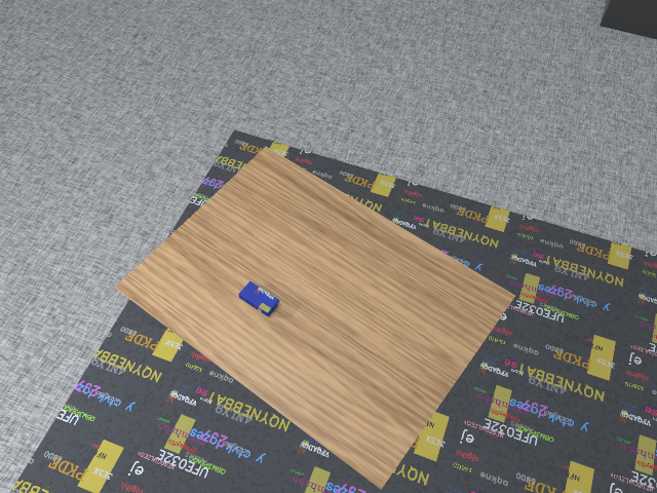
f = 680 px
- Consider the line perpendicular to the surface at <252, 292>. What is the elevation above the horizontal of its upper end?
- About 90 deg.
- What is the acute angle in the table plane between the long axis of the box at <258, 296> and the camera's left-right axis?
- About 36 deg.
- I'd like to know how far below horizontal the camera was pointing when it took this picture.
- About 57 deg.
